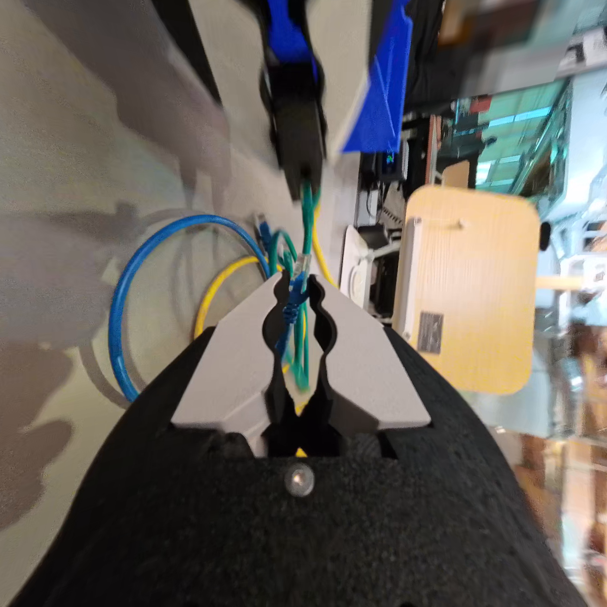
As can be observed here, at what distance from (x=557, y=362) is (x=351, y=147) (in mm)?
6584

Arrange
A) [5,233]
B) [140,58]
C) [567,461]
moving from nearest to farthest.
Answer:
1. [5,233]
2. [140,58]
3. [567,461]

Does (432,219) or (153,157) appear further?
(432,219)

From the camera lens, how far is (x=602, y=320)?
318.7 cm

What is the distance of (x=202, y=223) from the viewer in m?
0.212

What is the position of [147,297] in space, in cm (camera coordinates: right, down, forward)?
(-10.8, -0.4, 17.6)

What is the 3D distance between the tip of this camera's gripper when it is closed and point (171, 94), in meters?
0.164

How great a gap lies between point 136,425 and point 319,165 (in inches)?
5.93

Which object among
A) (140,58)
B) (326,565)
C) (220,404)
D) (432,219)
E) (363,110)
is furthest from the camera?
(432,219)

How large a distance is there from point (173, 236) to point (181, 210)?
0.072 feet

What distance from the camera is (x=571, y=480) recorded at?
393.5 cm

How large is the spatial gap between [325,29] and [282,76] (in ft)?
0.109

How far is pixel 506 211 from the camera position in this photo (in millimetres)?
445

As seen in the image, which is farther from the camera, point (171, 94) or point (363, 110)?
point (363, 110)

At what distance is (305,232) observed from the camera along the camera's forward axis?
169 millimetres

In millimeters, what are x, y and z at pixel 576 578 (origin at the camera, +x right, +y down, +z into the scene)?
(4051, 4084, 3779)

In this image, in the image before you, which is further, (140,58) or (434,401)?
(140,58)

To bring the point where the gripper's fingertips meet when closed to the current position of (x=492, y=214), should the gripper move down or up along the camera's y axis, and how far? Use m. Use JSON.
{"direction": "up", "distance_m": 0.140}

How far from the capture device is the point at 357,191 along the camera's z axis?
55.0cm

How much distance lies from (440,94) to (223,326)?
55.15 inches

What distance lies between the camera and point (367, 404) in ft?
0.222

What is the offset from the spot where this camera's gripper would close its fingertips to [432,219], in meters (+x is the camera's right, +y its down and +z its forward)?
(0.224, -0.130, 0.287)

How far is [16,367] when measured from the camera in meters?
0.124

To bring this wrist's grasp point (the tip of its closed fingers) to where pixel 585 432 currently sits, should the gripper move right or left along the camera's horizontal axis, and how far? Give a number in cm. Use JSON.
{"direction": "right", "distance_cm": 457.3}

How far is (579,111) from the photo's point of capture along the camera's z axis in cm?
397.3

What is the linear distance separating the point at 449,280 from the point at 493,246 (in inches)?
3.91

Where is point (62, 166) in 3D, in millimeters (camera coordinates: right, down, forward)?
(-125, -71, 132)
